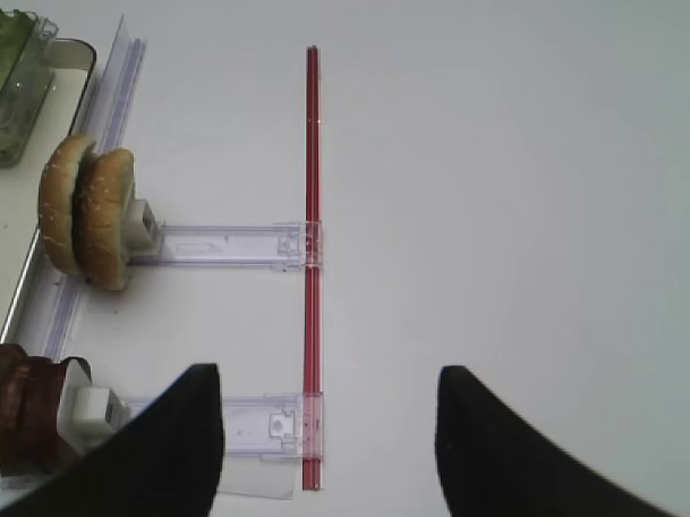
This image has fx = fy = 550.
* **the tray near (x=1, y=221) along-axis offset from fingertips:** 28.3 centimetres
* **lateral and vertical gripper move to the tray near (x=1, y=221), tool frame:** Left by 23.7 centimetres and down by 5.9 centimetres
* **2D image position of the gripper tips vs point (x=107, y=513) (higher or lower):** Higher
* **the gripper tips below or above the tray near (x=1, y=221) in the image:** Below
